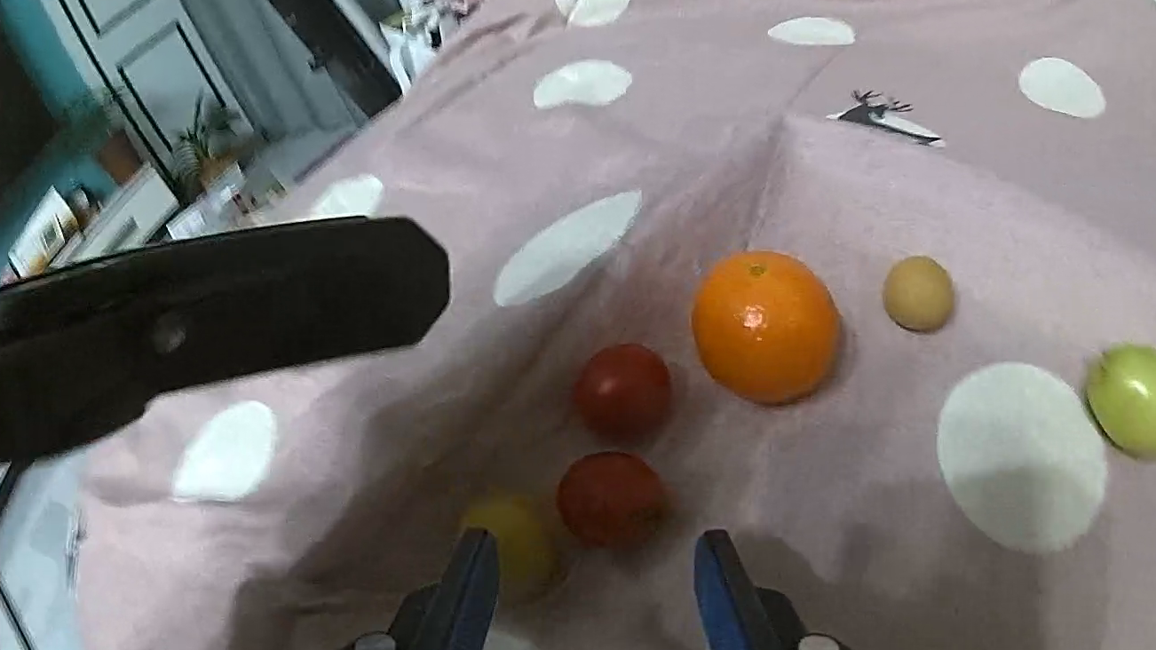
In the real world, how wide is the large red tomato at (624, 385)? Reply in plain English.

Just about 30mm.

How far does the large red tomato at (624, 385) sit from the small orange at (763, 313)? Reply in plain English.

The distance is about 45mm.

